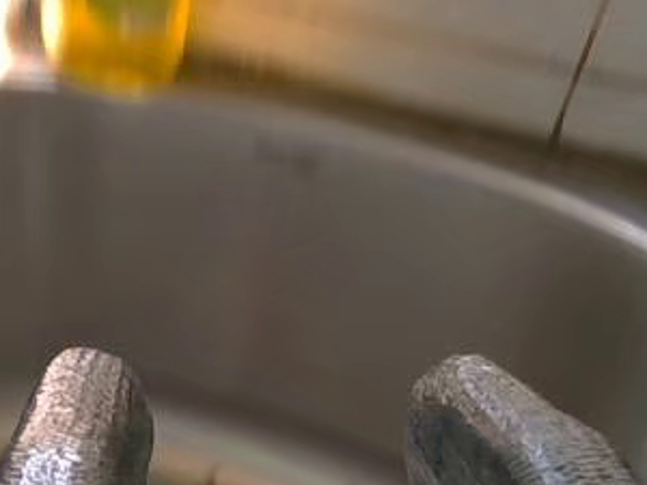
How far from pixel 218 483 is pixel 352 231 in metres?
0.154

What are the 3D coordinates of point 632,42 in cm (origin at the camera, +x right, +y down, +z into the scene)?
(13.4, -8.7, 41.7)

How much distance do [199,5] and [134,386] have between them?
37.9cm

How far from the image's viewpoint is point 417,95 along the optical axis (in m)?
0.445

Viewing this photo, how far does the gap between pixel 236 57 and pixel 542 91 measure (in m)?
0.149

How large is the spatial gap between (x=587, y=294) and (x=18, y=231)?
261 mm

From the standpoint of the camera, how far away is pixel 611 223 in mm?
380

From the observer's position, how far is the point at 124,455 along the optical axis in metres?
0.075

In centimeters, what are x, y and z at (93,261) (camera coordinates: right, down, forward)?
(-11.6, 1.0, 43.2)

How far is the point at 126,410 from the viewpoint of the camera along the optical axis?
0.083m

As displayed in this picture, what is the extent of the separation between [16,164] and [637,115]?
28.9 cm

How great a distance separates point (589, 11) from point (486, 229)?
10.8cm

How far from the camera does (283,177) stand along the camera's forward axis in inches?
16.15

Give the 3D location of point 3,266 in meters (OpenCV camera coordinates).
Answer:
(-0.159, 0.011, 0.420)

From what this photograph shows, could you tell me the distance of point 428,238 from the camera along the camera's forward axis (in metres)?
0.405

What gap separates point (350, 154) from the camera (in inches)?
15.83

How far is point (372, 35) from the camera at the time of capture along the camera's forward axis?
1.433ft

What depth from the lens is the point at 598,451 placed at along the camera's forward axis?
0.077 meters
